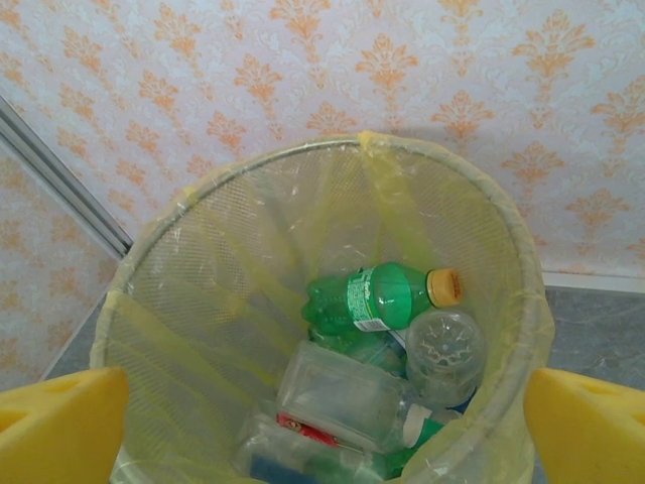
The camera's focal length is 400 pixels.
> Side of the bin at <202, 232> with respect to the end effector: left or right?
left
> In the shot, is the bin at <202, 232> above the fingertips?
yes
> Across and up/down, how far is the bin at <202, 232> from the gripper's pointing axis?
0.102 m left and 0.063 m down
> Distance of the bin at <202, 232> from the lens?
0.319 m
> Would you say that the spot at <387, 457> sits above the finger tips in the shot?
no
